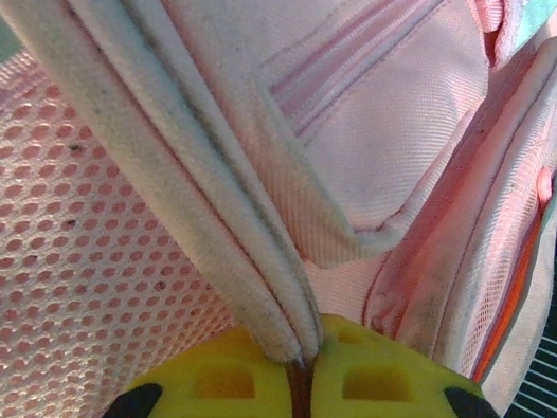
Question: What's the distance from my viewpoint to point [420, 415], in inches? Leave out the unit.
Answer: 2.2

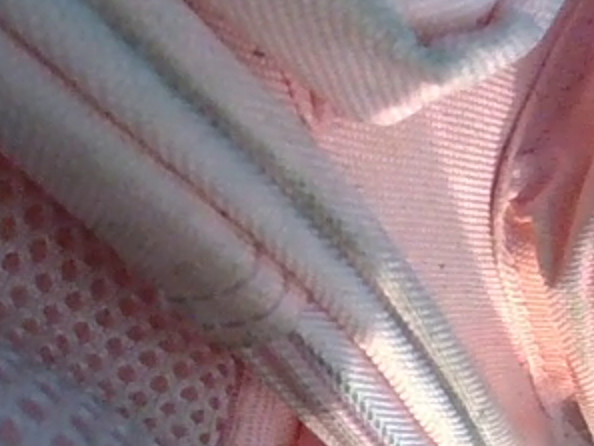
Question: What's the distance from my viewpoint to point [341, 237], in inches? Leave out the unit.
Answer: 3.0

